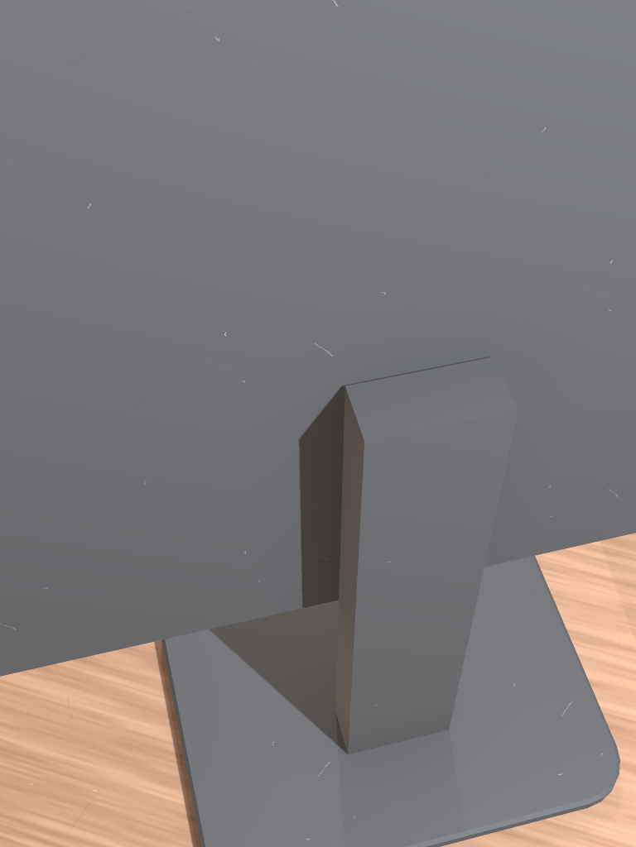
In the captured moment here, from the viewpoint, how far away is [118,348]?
37.1cm

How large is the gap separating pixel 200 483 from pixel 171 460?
0.066 ft

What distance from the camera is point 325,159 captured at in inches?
13.10

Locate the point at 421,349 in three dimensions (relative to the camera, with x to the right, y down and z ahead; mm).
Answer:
(36, -26, 410)

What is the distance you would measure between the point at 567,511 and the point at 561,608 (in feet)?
0.55

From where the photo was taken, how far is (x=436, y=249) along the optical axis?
0.37m

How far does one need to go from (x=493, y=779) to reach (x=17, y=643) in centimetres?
25.7

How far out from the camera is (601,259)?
1.301 ft

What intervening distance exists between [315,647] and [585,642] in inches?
6.00

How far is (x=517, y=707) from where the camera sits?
62.7 cm

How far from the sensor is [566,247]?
0.39m

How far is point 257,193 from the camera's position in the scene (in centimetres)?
33.6

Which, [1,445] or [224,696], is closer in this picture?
[1,445]

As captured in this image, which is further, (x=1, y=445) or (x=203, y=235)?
(x=1, y=445)

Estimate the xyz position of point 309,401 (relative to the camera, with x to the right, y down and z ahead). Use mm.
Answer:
(-3, -8, 417)

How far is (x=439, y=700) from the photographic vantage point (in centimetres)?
58.5

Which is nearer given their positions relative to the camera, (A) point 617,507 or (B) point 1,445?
(B) point 1,445

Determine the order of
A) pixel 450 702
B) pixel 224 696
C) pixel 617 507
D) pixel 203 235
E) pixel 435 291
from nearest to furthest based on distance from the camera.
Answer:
pixel 203 235 < pixel 435 291 < pixel 617 507 < pixel 450 702 < pixel 224 696

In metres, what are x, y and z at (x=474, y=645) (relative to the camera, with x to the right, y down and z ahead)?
(0.086, 0.122, 0.649)

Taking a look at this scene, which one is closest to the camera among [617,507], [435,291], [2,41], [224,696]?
[2,41]

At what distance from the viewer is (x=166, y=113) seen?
0.31 metres

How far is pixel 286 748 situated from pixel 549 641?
0.16 metres

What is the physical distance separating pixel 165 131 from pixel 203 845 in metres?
0.40
